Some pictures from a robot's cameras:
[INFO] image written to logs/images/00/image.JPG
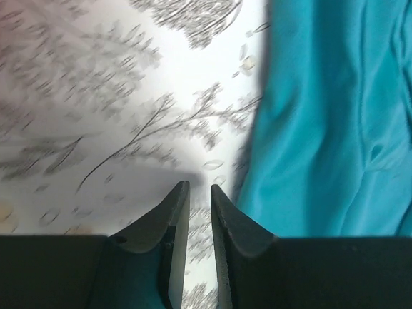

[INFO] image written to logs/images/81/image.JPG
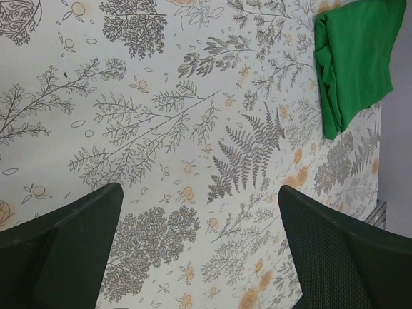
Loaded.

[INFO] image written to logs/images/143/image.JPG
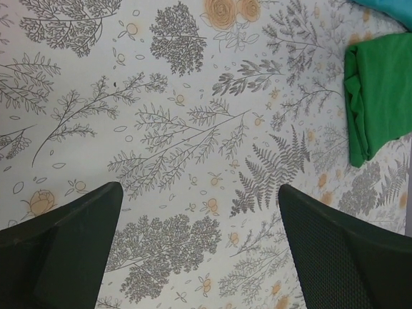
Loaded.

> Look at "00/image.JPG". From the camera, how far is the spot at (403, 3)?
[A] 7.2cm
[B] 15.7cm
B
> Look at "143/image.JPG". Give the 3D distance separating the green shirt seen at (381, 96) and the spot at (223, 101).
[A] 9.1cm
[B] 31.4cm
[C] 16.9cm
B
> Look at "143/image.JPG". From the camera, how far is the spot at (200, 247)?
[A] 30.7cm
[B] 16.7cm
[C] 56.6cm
A
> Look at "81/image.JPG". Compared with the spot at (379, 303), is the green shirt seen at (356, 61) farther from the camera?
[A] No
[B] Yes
B
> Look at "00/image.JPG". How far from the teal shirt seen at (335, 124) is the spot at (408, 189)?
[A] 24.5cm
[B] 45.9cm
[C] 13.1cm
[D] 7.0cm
C
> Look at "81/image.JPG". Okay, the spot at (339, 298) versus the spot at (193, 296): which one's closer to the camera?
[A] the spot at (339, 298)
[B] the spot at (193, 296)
A
